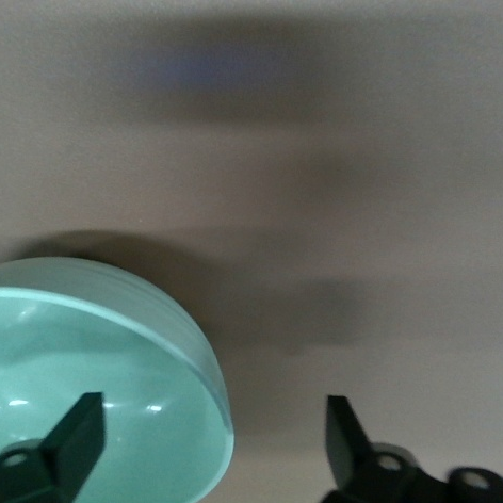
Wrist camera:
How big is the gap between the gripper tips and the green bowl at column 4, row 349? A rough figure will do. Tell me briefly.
103 millimetres.
